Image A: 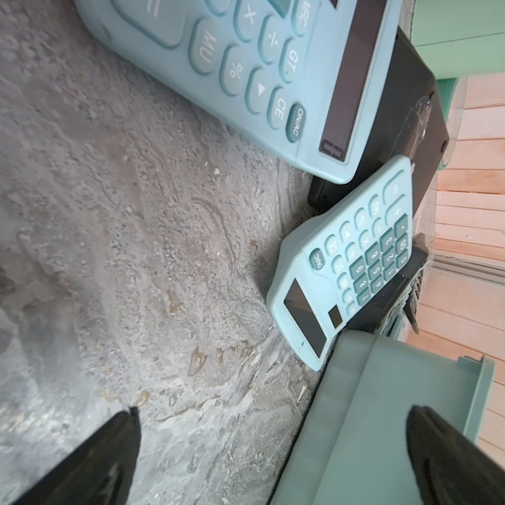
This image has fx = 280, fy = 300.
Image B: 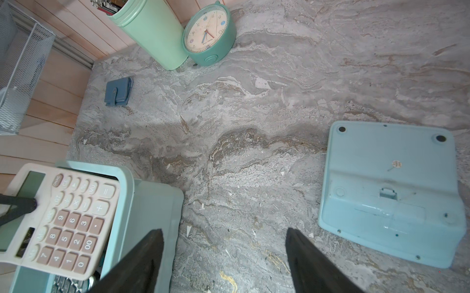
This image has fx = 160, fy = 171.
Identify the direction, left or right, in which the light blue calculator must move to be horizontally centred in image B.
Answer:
Left.
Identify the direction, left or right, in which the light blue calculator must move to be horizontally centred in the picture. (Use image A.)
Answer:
Left.
